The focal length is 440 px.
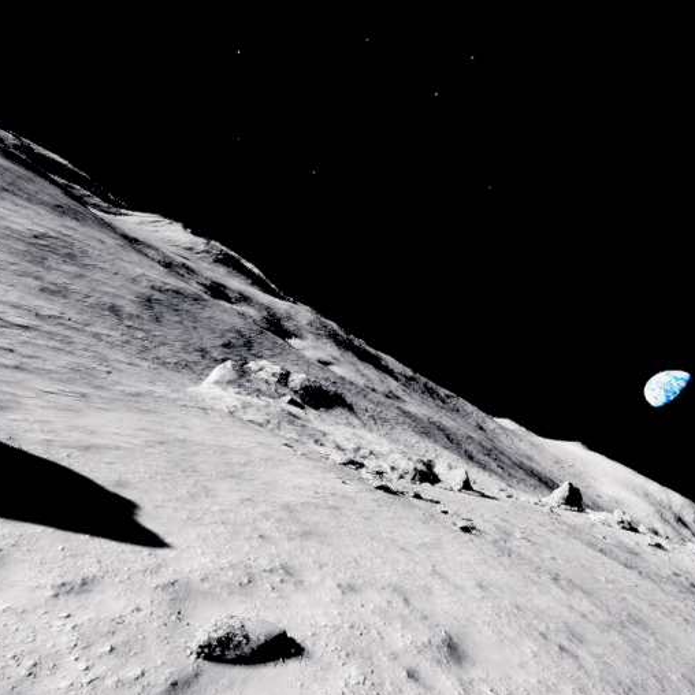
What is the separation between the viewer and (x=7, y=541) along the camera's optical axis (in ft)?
18.2

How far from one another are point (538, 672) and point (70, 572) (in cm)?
671

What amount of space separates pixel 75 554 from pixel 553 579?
12878mm

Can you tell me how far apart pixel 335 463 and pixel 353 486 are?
764 centimetres

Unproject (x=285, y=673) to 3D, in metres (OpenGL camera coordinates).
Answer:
(-0.66, -3.53, -4.45)

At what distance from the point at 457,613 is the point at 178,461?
8474mm

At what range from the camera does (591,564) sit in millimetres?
17590

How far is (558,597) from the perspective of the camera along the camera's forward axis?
1089 centimetres

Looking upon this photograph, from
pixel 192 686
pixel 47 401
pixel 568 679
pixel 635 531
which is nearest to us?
pixel 192 686

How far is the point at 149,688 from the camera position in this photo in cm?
373

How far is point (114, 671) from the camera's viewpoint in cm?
383

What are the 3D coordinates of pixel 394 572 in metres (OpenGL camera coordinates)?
(1.01, -4.79, -8.82)

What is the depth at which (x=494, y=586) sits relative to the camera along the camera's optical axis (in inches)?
393

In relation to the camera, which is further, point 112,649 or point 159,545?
point 159,545

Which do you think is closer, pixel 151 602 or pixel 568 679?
pixel 151 602

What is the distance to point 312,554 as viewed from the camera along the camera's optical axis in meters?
8.41

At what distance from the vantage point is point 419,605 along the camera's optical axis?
7.43m

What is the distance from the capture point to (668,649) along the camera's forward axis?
9550mm

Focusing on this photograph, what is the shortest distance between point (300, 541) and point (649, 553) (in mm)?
29942

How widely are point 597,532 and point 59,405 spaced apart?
32294 millimetres

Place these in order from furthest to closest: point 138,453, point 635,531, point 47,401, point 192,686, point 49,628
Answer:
point 635,531, point 47,401, point 138,453, point 49,628, point 192,686

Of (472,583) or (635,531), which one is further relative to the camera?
(635,531)

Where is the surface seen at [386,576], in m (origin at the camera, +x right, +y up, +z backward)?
(0.80, -4.66, -8.42)
